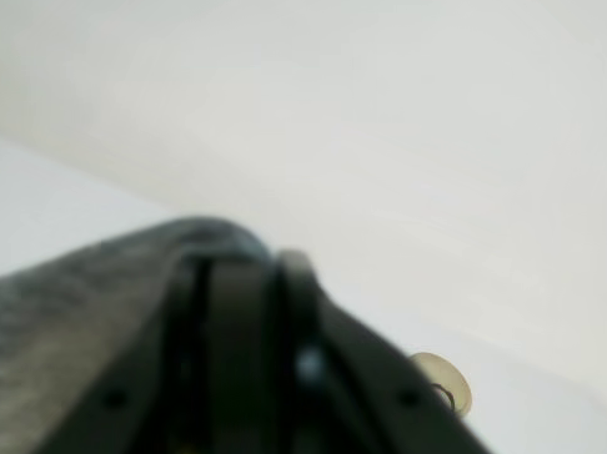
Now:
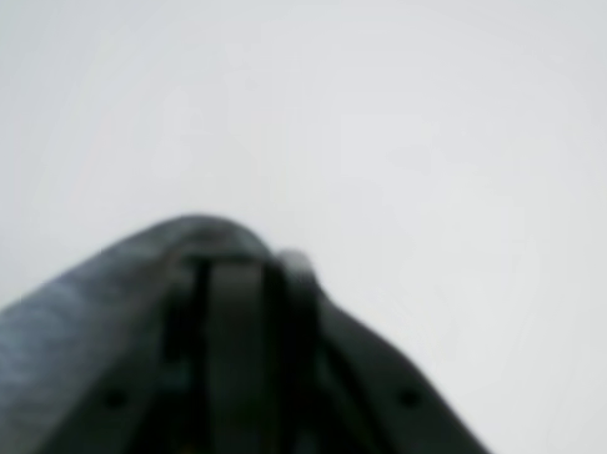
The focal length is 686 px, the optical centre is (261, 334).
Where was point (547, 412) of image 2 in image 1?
out of view
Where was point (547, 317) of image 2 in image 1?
out of view
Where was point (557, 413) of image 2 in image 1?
out of view
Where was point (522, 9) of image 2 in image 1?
out of view
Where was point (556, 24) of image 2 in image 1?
out of view
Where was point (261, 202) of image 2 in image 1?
out of view
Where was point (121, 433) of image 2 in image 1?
on the gripper
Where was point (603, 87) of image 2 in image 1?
out of view
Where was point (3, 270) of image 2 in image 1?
out of view
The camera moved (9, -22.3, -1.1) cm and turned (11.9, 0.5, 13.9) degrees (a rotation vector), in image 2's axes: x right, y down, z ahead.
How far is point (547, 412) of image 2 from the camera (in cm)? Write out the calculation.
In image 1: out of view, so can't triangulate
Depth ≈ 61.1 cm
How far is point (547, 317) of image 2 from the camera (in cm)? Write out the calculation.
In image 1: out of view, so can't triangulate
Depth ≈ 56.4 cm
